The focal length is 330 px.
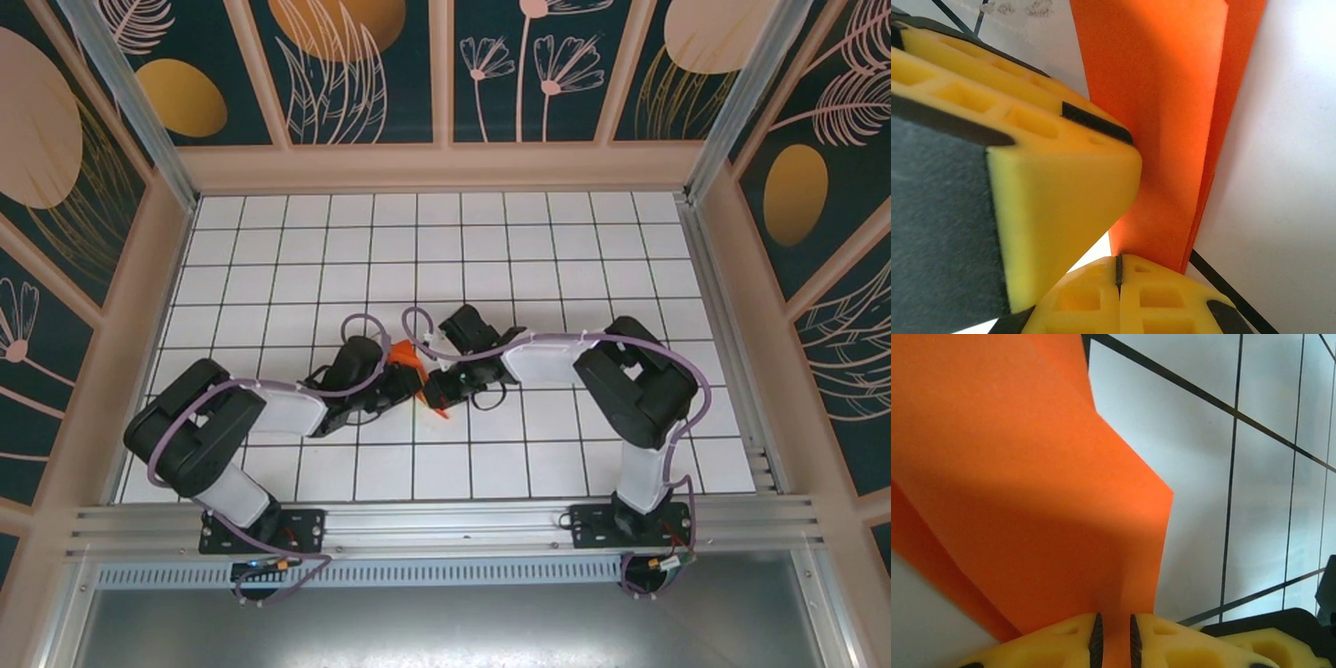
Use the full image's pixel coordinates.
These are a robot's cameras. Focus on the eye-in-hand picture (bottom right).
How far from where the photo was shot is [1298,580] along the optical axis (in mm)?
260

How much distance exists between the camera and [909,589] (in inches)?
2.58

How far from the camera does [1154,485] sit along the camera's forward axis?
100 mm

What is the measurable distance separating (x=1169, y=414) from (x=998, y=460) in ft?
0.26

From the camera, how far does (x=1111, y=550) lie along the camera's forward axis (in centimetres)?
9.0

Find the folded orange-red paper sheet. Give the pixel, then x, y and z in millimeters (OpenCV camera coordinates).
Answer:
[1014,474], at (-21, -6, 70)

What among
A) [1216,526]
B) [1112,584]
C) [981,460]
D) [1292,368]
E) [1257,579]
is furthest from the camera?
[1292,368]

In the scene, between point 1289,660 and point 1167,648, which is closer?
point 1167,648

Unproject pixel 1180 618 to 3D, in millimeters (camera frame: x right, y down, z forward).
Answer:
(28, 50, 138)

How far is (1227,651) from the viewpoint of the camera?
0.225 feet

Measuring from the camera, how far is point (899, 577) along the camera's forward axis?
0.06m

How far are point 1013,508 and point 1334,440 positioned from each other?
0.36 m

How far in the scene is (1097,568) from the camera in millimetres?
88

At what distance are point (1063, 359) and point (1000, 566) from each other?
0.05 meters

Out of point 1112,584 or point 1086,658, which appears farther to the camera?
point 1112,584

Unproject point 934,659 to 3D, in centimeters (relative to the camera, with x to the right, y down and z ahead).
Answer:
(-3.9, 3.4, 6.9)

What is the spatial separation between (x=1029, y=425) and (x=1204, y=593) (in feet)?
0.39

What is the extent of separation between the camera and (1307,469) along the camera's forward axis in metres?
0.26
